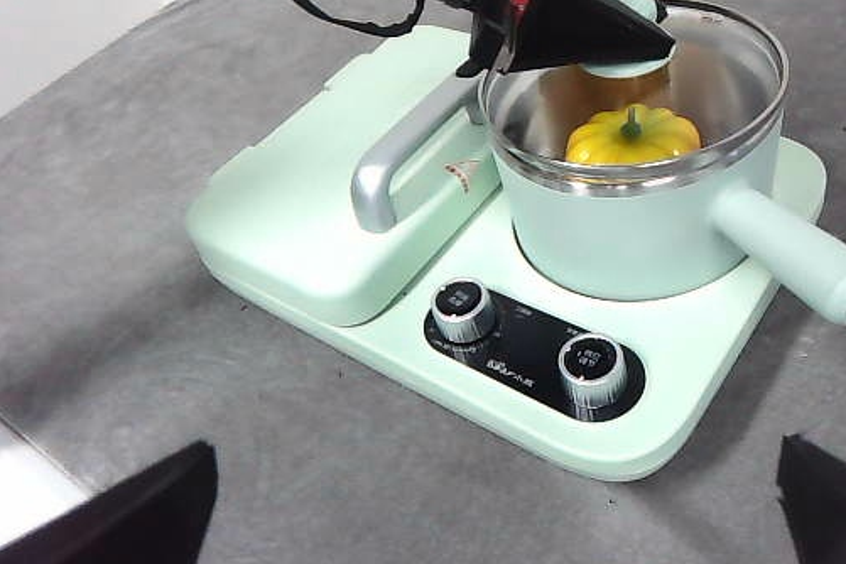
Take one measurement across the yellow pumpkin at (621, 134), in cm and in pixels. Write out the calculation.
True size ≈ 7.1 cm
Edges: (569, 139), (696, 128)
Size in pixels = √((696 - 569)² + (139 - 128)²) = 127 px
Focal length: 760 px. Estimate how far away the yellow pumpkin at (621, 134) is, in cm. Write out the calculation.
Depth = focal length × true size / size in pixels = 760 × 7.1 / 127 = 42.5 cm
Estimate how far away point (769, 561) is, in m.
0.369
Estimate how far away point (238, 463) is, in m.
0.469
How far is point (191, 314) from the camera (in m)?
0.565
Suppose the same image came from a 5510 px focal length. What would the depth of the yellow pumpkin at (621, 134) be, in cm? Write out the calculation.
Depth = focal length × true size / size in pixels = 5510 × 7.1 / 127 = 308.0 cm
